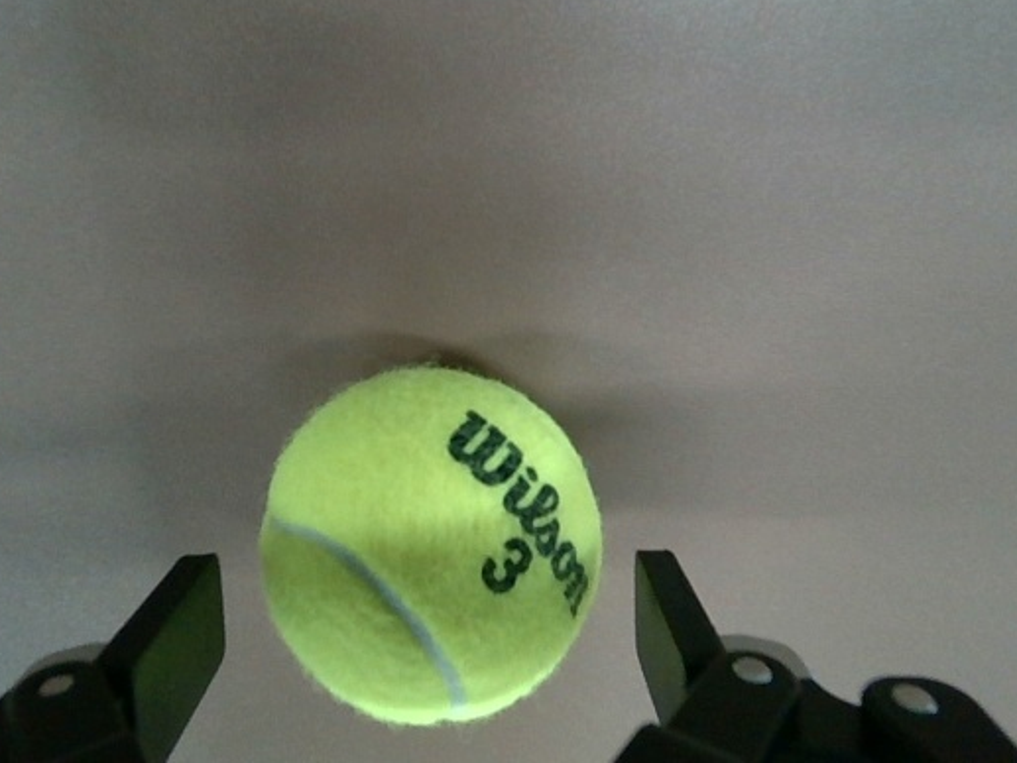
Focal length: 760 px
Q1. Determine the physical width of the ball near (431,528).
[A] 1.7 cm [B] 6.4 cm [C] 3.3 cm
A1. [B] 6.4 cm

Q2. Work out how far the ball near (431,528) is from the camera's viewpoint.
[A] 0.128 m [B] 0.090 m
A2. [A] 0.128 m

